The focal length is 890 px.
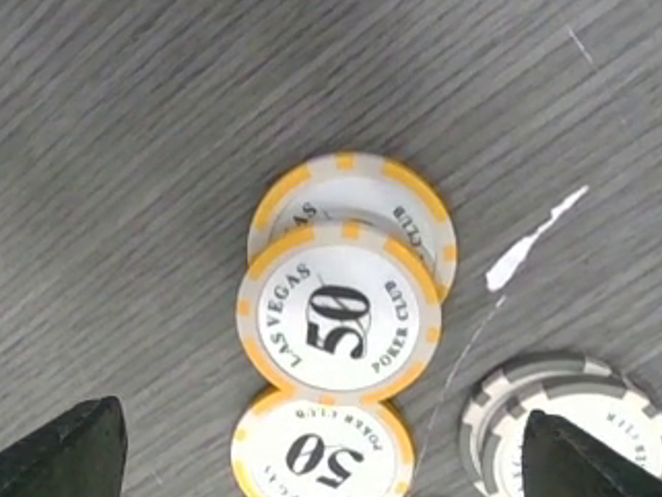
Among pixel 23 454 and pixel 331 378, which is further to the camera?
pixel 331 378

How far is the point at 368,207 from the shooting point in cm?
16.7

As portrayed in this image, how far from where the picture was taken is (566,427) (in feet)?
0.423

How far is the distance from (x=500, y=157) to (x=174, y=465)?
98mm

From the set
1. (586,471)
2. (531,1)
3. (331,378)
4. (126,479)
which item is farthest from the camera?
(126,479)

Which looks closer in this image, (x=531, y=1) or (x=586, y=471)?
(x=586, y=471)

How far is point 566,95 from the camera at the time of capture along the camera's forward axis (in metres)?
0.159

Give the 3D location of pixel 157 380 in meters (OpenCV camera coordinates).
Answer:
(-0.037, 0.028, 0.189)

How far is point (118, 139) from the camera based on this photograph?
169mm

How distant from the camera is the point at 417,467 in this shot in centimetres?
19.2

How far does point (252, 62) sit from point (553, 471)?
8.7 centimetres

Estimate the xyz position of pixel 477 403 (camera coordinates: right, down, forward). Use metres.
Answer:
(0.030, 0.032, 0.181)

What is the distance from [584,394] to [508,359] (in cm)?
1.7

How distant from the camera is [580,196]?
0.166 m

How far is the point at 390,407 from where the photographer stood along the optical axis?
18.6 cm

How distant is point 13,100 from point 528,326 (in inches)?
4.23

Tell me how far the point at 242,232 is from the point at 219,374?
0.033 m

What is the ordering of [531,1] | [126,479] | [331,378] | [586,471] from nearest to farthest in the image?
1. [586,471]
2. [531,1]
3. [331,378]
4. [126,479]

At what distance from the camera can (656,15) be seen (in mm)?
153

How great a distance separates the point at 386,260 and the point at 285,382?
0.034m

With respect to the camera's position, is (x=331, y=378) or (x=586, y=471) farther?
(x=331, y=378)

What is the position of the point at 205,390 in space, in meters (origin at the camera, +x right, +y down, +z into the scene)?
(-0.027, 0.031, 0.189)

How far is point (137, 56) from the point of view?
16.2 centimetres
